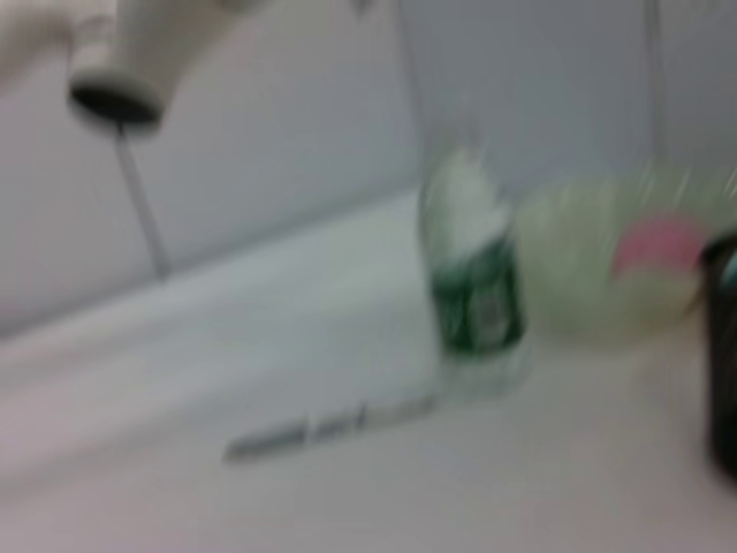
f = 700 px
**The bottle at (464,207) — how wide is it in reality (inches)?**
Around 2.2 inches across.

